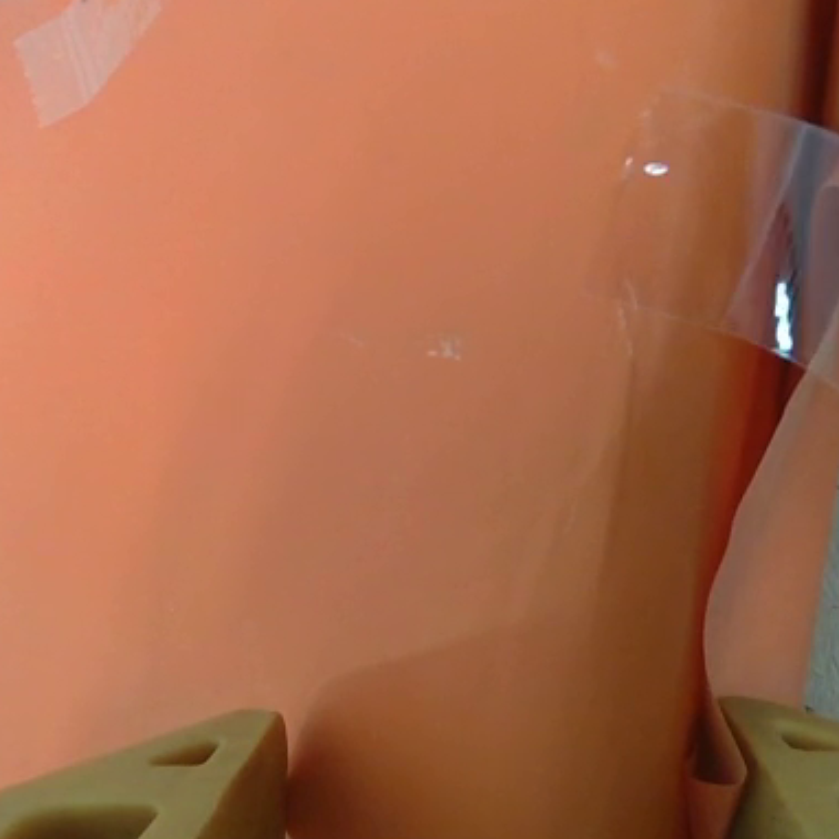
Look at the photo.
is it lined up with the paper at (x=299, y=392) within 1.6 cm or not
No.

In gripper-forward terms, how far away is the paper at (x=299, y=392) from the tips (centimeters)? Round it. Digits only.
2

